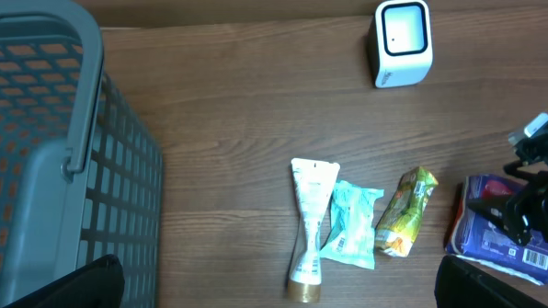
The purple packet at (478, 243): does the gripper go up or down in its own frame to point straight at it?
down
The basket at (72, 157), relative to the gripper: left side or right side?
left
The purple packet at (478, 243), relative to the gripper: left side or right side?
right
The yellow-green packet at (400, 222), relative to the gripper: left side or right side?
right
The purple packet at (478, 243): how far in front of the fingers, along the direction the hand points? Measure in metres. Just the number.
0.254
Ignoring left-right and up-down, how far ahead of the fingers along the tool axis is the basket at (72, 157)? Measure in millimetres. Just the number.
137
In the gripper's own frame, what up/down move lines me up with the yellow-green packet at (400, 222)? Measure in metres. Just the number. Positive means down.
0.185
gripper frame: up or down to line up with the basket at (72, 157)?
down
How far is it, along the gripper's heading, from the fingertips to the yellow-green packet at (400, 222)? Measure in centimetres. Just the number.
27.5
